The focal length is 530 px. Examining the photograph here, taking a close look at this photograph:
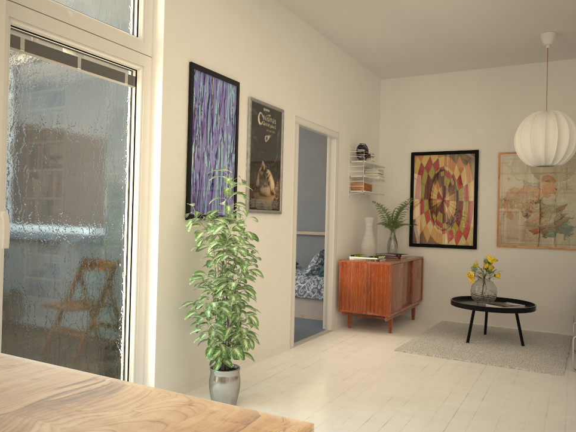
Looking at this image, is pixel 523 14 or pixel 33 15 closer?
pixel 33 15

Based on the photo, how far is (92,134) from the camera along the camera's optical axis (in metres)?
2.84

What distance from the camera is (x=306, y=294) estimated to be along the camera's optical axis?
602 cm

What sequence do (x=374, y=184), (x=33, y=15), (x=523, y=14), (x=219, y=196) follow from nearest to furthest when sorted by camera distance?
(x=33, y=15)
(x=219, y=196)
(x=523, y=14)
(x=374, y=184)

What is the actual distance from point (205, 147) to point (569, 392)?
9.68ft

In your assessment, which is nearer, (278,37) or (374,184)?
(278,37)

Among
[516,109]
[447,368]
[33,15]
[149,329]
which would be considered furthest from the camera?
[516,109]

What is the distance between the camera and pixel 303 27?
4739 millimetres

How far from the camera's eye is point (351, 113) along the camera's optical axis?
5.77 meters

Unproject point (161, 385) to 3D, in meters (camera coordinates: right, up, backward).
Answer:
(-0.76, -1.02, -3.18)

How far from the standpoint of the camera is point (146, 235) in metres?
3.17

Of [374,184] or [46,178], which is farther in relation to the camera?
[374,184]

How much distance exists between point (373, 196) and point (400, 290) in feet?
4.54

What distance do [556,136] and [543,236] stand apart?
1474 millimetres

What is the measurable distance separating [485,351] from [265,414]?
412 centimetres

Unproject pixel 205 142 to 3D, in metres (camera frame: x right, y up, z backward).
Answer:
(-0.54, 0.48, -3.49)

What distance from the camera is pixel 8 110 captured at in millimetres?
2395

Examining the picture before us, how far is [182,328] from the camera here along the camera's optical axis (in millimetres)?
3344

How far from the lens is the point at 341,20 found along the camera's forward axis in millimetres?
4695

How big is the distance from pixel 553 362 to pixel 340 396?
2.03 metres

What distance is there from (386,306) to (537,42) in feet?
9.69

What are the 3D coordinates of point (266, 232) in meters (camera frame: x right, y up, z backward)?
(-0.17, -0.13, -4.22)

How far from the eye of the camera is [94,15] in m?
2.84
